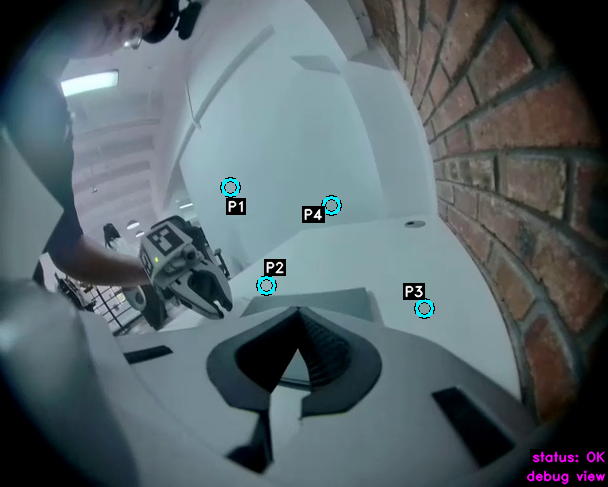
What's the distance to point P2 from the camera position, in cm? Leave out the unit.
33.7
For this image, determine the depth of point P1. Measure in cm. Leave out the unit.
112.1
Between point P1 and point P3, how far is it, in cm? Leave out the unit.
135.8
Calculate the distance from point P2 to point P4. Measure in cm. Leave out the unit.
51.0
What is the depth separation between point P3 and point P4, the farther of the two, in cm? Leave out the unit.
54.5
